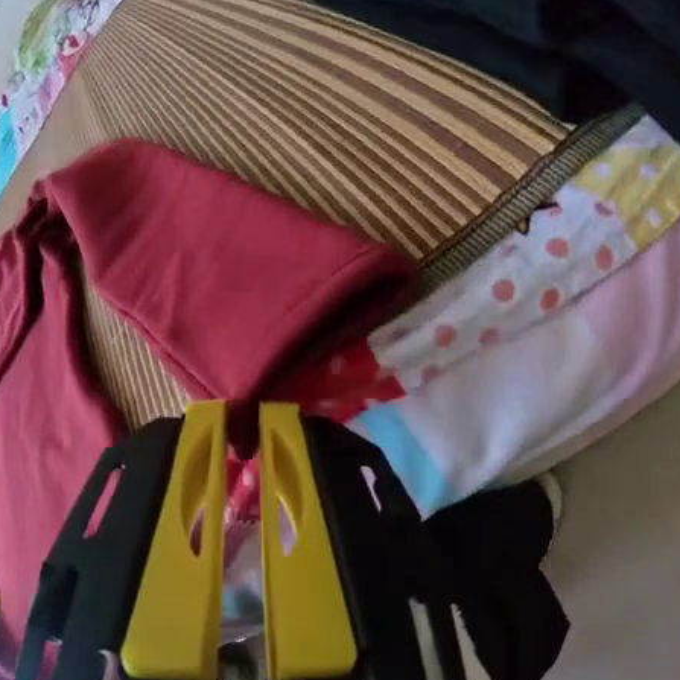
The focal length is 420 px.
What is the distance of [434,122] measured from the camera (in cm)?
20.3

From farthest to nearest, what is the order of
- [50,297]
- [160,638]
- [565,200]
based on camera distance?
[50,297]
[565,200]
[160,638]

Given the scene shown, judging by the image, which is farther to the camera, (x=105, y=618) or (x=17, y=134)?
(x=17, y=134)

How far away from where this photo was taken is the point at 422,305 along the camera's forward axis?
16.8cm

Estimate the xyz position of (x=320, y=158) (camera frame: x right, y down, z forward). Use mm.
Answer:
(-7, -101, 231)

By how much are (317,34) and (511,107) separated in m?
0.16

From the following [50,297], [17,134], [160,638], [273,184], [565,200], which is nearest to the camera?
[160,638]

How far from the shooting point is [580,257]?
15.6cm

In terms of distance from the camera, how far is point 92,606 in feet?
0.17

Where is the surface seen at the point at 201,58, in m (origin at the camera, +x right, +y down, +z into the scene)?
(-0.110, -0.264, 0.338)

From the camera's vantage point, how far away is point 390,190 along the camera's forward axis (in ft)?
0.67

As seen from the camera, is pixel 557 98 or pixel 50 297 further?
pixel 50 297

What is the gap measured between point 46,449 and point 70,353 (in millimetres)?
85

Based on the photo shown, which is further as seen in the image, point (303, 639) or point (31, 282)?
point (31, 282)

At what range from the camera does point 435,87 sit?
0.21 metres

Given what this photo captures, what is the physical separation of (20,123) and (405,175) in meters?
1.01

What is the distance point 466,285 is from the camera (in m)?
0.17

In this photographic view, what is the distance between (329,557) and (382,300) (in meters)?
0.12

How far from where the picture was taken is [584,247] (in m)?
0.16

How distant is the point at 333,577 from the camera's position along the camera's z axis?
0.224 ft

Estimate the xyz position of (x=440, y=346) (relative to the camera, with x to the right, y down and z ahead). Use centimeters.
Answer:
(3.8, 0.2, 16.3)

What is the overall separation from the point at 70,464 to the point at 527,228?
32.4 centimetres

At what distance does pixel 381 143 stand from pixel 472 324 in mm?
111
